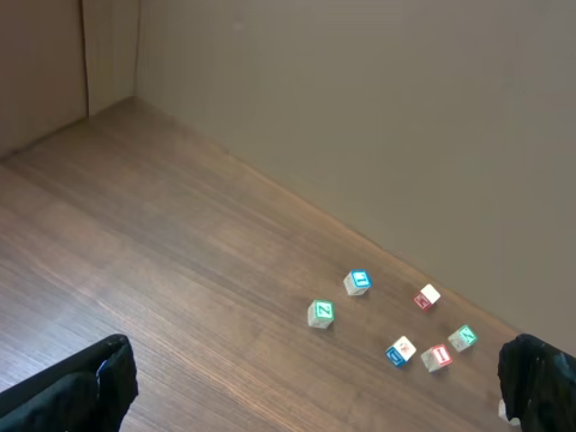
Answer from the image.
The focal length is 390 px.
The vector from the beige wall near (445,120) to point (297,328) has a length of 38.3 centimetres.
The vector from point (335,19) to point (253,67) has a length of 16.9 centimetres.
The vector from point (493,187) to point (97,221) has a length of 61.1 centimetres.
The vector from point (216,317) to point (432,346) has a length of 36.2 centimetres.
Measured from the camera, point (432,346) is 64.0 centimetres away.
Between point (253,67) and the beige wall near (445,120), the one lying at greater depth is point (253,67).
